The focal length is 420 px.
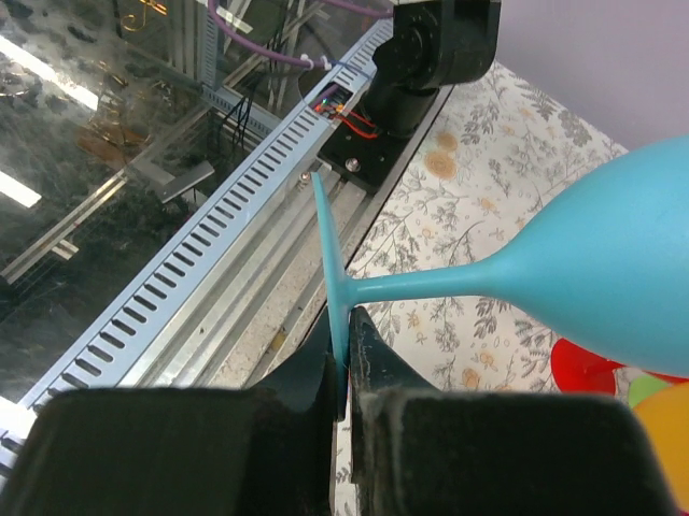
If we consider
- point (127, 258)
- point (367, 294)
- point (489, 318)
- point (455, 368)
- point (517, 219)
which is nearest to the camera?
point (367, 294)

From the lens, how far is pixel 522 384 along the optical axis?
37.8cm

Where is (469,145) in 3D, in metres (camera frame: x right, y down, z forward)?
(0.144, -0.139, 0.499)

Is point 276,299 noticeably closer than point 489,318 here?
Yes

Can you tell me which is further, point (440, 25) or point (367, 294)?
point (440, 25)

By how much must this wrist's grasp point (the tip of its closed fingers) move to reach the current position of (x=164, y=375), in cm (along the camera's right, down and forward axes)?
(-12.6, 5.9, 13.8)

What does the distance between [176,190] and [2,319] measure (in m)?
0.149

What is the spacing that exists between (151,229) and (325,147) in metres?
0.180

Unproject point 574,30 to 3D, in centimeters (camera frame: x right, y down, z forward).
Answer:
(31.5, -32.4, 58.1)

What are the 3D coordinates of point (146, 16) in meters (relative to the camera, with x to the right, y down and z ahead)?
(-0.204, -0.250, 0.422)

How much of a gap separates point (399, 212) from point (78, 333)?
28.8 centimetres

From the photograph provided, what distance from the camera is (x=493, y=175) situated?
0.489 metres

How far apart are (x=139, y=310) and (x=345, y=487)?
9.54 inches

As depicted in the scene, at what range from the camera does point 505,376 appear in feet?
1.231

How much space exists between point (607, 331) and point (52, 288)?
32.5 cm

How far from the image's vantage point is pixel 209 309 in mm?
317

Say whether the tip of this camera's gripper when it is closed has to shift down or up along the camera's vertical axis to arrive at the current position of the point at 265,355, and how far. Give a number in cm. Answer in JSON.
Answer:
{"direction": "down", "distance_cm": 5.1}

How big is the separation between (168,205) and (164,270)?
58 millimetres

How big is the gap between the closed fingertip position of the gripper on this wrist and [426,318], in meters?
0.239

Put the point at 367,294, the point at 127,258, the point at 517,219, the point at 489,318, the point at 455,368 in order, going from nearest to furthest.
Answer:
the point at 367,294 → the point at 127,258 → the point at 455,368 → the point at 489,318 → the point at 517,219

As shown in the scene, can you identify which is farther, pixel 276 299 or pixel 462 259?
pixel 462 259

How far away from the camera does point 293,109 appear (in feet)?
1.421

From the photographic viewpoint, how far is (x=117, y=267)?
308mm

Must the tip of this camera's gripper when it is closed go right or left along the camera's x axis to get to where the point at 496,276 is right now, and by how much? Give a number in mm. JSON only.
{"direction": "right", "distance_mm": 46}

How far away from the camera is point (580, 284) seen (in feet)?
0.381

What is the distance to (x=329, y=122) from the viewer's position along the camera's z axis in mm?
442

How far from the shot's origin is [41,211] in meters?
0.307
